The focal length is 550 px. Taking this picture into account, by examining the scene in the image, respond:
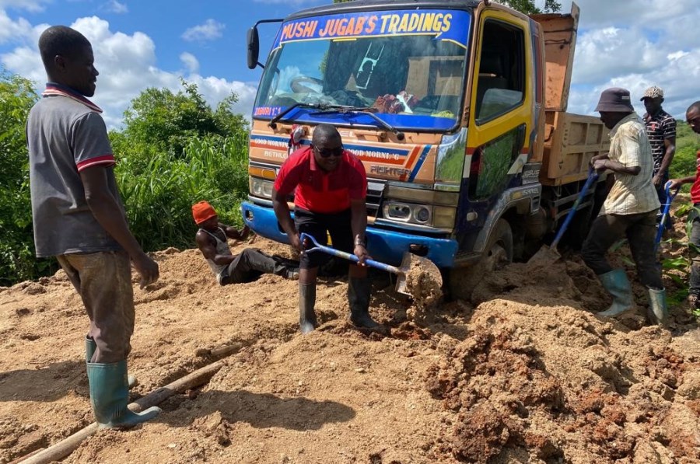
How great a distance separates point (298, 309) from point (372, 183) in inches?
48.3

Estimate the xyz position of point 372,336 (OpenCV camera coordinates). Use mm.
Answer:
(167, 763, 3979)

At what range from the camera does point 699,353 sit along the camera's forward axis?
4.09 metres

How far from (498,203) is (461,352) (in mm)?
1584

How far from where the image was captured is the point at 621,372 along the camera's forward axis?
12.3 ft

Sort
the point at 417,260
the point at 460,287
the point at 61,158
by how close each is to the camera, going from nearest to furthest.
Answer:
the point at 61,158, the point at 417,260, the point at 460,287

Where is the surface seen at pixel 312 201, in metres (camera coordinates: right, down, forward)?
(-0.28, -0.22, 4.05)

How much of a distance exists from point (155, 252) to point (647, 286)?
5269 mm

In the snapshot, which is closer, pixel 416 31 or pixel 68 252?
pixel 68 252

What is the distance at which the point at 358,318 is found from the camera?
414 centimetres

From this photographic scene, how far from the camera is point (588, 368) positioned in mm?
3568

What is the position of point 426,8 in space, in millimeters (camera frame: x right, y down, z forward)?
(597, -1738, 4266)

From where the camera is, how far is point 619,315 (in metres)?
4.65

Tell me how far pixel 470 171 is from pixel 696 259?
261 cm

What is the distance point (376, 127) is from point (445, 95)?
568 mm

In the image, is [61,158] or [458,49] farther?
[458,49]

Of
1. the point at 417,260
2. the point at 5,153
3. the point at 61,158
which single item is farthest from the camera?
the point at 5,153

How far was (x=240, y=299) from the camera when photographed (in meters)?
4.87

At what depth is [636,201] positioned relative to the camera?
14.7ft

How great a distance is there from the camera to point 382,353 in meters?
3.77

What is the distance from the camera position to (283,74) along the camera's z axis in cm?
496

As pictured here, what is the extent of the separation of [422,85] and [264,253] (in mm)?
2347

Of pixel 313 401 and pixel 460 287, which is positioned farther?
pixel 460 287
